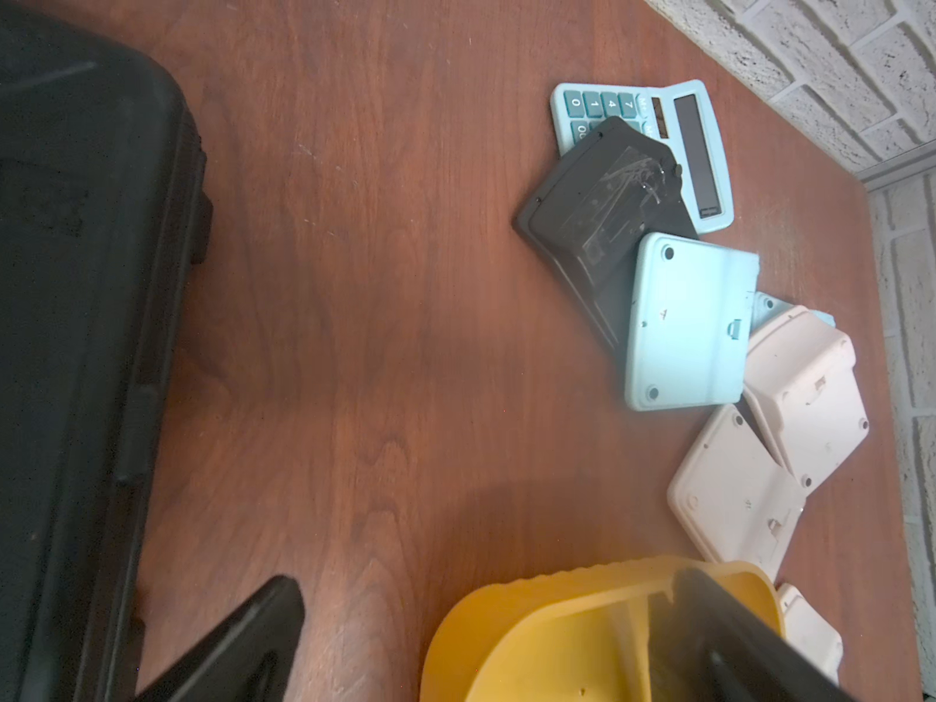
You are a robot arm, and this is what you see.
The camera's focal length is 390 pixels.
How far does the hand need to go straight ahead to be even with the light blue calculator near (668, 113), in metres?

Roughly 0.321 m ahead of the tips.

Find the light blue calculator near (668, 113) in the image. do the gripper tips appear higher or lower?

The gripper tips are lower in the image.

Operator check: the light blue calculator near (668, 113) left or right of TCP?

That's right.

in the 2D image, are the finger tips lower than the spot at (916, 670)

No.

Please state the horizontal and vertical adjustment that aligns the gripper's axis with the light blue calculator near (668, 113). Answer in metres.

It's 0.150 m to the right and 0.114 m up.

